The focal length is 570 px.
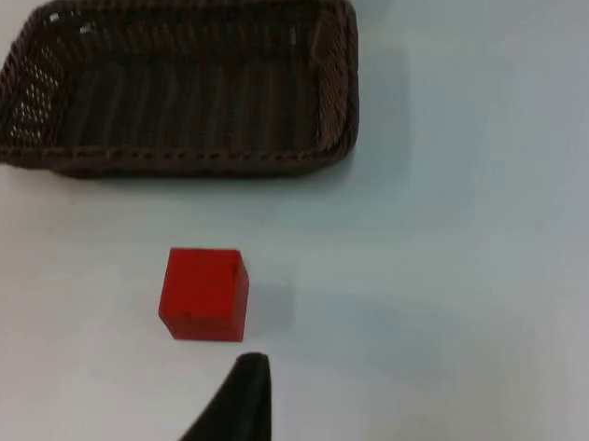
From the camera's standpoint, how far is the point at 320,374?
0.379 m

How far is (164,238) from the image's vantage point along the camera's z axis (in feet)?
1.471

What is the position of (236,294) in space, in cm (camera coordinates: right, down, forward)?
(-3.7, 4.8, 36.5)

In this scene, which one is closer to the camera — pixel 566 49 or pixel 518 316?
pixel 518 316

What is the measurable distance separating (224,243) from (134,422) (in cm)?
14.3

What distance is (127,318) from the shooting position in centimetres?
41.1

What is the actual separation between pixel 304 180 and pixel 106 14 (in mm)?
239

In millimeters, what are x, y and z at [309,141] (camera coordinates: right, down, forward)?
(12, -66, 477)

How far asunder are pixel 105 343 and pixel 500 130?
0.359 metres

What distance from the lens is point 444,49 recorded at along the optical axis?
54.9cm

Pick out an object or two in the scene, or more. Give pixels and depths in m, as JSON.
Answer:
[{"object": "red cube", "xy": [203, 293], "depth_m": 0.362}]

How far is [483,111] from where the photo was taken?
501mm

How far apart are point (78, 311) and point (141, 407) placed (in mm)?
91

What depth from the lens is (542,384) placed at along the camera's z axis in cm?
36.5

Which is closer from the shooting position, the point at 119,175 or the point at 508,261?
the point at 508,261

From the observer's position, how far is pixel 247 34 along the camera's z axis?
0.524 m

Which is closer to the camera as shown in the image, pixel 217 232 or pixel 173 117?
pixel 217 232

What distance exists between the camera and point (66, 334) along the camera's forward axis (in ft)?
1.337
